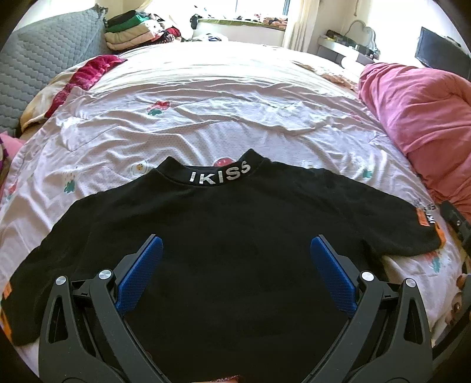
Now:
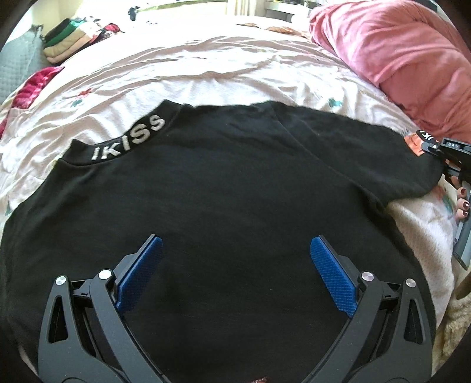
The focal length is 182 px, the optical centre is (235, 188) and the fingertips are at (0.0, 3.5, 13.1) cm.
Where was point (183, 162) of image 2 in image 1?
[261, 204]
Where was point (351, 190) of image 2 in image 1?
[360, 243]
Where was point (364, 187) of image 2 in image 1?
[368, 242]
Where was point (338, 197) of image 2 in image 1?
[348, 246]
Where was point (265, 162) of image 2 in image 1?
[313, 215]
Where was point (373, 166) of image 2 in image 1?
[380, 229]
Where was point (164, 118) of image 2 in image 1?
[250, 165]
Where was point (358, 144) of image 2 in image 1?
[375, 211]
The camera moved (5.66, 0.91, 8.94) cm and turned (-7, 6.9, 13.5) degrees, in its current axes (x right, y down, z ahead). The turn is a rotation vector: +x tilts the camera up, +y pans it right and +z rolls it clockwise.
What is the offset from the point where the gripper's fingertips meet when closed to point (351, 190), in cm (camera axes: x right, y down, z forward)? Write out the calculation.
Same point in image 1: (360, 243)
Lens distortion: too large to triangulate
Depth ≈ 13.6 cm
Right of the camera ≈ 10.1 cm
Down from the camera ≈ 0.2 cm
From the fingertips = (right, down, depth) − fingertips = (10.1, 0.2, 13.6) − (0.0, 3.5, 13.1) = (10.1, -3.3, 0.5) cm
Between the fingers? no
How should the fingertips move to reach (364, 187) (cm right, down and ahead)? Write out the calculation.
Same point in image 1: (368, 242)
Lens distortion: too large to triangulate
Depth ≈ 13.6 cm
Right of the camera ≈ 11.8 cm
Down from the camera ≈ 0.0 cm
From the fingertips = (right, down, depth) − fingertips = (11.8, 0.0, 13.6) − (0.0, 3.5, 13.1) = (11.8, -3.5, 0.5) cm
Between the fingers? no
